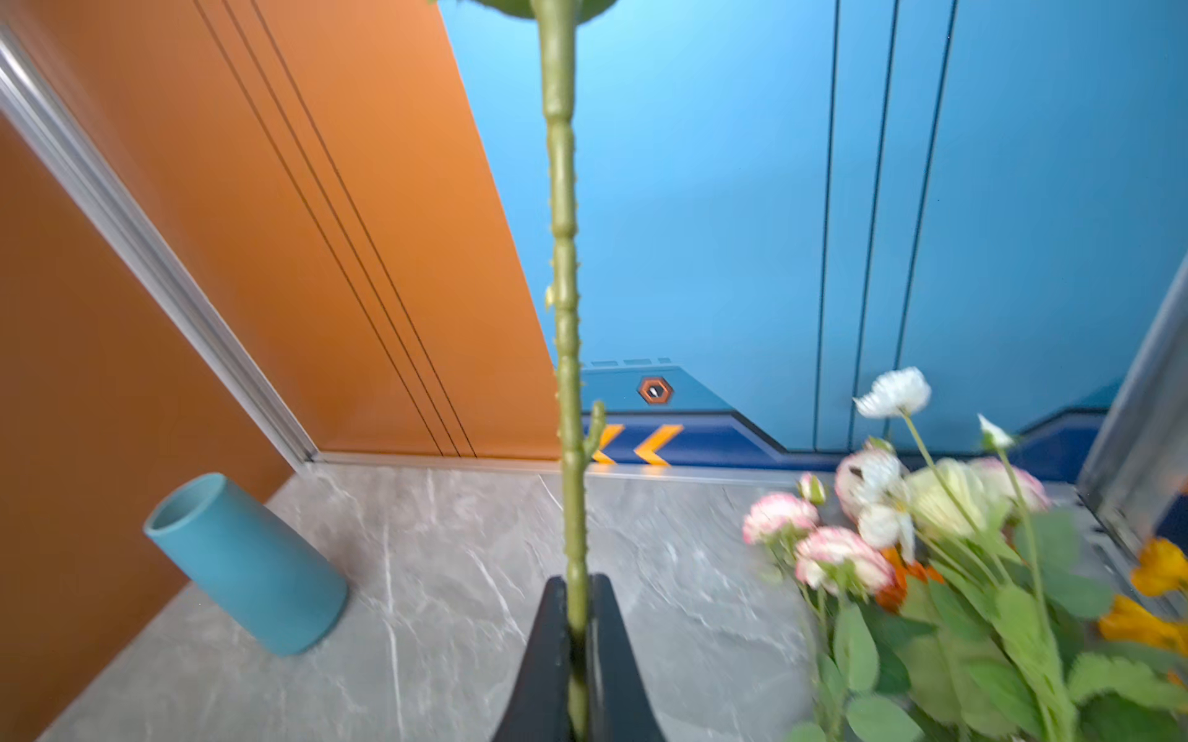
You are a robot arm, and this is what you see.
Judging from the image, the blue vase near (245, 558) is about 22.5 cm long.
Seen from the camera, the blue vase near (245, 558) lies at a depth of 43.7 cm.
